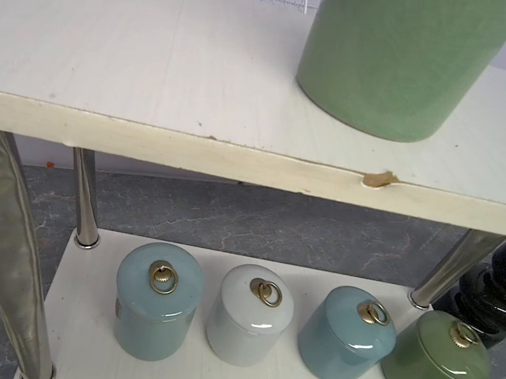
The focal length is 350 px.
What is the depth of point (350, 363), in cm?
34.9
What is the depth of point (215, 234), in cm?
58.7
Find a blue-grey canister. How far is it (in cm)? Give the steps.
Position in the image: (350, 334)
Edge pixels: (306, 364), (382, 304)
Size in pixels = sqrt((382 - 306)^2 + (364 - 304)^2) = 97 px
Real size: about 10.0 cm
Depth = focal length * real size / size in pixels = 350 * 10.0 / 97 = 36.1 cm
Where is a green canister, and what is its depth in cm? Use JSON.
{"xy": [437, 364], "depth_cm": 34.6}
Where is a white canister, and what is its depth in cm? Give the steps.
Position in the image: (249, 319)
Edge pixels: (231, 364), (269, 270)
Size in pixels = sqrt((269 - 231)^2 + (364 - 270)^2) = 101 px
Real size: about 10.0 cm
Depth = focal length * real size / size in pixels = 350 * 10.0 / 101 = 34.7 cm
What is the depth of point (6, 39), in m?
0.146
